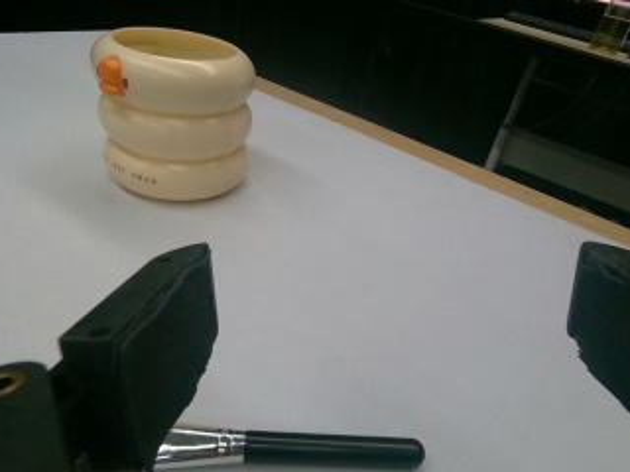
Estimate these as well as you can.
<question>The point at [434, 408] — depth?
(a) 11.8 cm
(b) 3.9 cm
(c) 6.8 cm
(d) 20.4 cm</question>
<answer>(d)</answer>
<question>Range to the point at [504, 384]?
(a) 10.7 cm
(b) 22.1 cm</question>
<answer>(b)</answer>
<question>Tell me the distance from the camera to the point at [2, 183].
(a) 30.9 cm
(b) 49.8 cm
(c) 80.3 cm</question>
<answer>(a)</answer>
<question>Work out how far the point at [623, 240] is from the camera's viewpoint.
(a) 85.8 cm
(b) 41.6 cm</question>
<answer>(b)</answer>
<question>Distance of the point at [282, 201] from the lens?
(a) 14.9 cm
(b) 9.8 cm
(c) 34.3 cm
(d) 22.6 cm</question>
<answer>(c)</answer>
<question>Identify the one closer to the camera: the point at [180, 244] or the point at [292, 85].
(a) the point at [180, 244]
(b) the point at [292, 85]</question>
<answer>(a)</answer>
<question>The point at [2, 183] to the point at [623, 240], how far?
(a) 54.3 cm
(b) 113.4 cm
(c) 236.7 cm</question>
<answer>(a)</answer>
